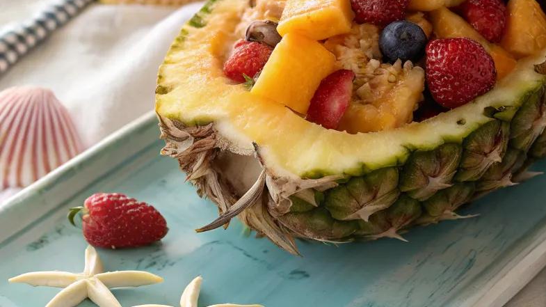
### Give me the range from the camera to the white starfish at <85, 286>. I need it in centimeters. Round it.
56 centimeters.

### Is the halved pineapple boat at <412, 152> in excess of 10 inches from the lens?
Yes.

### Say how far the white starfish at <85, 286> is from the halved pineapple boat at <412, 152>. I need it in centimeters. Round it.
12 centimeters.

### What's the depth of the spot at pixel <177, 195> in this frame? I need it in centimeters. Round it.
61 centimeters.

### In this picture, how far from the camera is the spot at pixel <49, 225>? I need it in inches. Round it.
23 inches.

